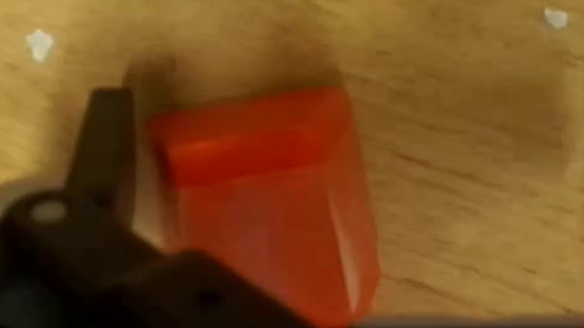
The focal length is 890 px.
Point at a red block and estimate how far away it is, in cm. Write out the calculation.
Location: (274, 213)
Edges: (164, 232), (370, 199)
Size in the image = sqrt((370 - 164)^2 + (232 - 199)^2) = 209 px
Real size: about 3.6 cm
Distance from the camera = focal length * real size / size in the image = 890 * 3.6 / 209 = 15.3 cm
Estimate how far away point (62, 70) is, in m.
0.171
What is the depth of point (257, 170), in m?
0.142
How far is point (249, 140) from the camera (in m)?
0.143
